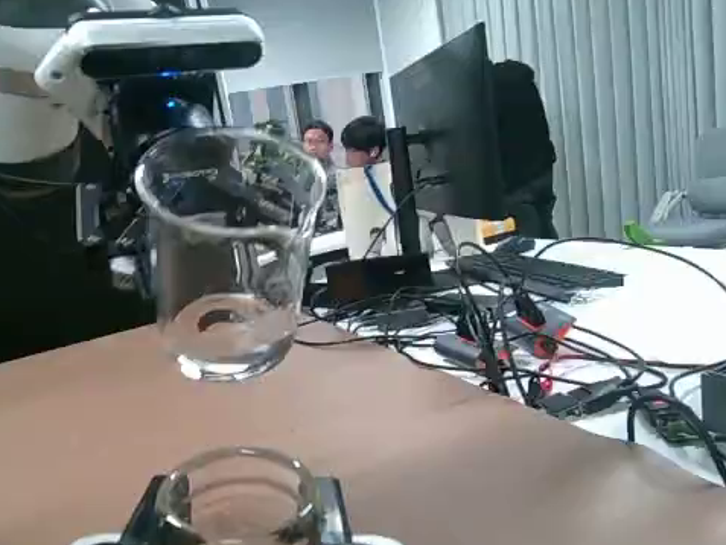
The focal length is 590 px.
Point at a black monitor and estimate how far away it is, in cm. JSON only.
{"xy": [446, 92], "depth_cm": 108.0}
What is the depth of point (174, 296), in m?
0.229
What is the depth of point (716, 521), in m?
0.386
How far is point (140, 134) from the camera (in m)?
0.304
